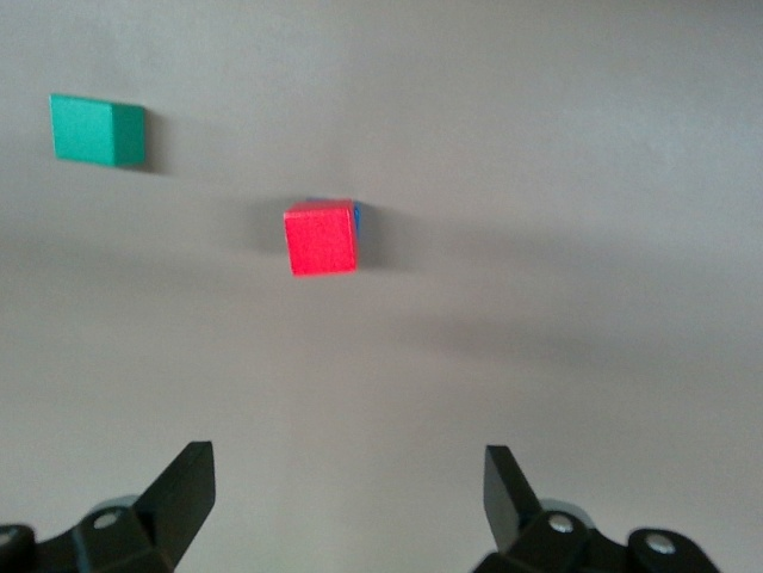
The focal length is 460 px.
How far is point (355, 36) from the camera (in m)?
0.386
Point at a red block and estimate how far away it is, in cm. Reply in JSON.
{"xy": [322, 241], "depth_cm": 36.0}
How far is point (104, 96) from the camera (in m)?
0.398
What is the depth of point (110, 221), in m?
0.432
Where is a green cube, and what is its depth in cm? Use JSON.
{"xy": [93, 130], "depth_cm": 36.2}
